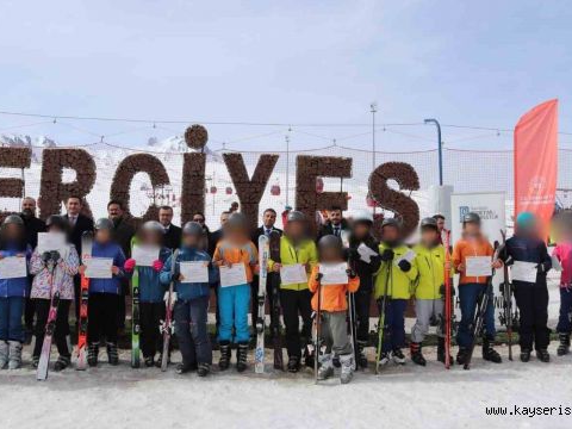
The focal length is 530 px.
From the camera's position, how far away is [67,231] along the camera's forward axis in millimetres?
6562

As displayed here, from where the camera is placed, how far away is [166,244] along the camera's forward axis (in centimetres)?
690

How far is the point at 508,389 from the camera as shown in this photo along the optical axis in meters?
5.67

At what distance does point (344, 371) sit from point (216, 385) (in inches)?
56.7

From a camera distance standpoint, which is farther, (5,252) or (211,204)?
(211,204)

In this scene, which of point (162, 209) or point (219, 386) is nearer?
point (219, 386)

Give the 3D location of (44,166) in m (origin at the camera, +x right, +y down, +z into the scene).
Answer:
(-4.39, -0.88, 9.51)

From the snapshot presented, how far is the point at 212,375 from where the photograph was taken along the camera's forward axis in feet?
20.1

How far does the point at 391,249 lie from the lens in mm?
6591

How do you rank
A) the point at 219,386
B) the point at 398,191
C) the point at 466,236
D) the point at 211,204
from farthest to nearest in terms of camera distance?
the point at 211,204 > the point at 398,191 > the point at 466,236 > the point at 219,386

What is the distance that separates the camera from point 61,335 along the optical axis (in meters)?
6.31

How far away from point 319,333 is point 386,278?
1138 millimetres

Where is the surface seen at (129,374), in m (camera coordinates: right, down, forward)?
(-1.84, 1.88, 6.15)

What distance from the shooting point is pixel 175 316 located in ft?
20.5

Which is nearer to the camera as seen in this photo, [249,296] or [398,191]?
[249,296]

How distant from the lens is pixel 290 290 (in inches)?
250

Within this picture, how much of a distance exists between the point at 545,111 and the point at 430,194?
488 centimetres

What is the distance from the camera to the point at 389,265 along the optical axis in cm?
666

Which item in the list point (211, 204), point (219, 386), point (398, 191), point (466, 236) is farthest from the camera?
point (211, 204)

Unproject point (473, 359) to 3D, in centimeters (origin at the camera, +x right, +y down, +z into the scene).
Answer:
(249, 192, 705)

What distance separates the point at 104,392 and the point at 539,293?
541cm

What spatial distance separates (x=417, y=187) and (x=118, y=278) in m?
6.05

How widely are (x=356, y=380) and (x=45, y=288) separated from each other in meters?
3.83
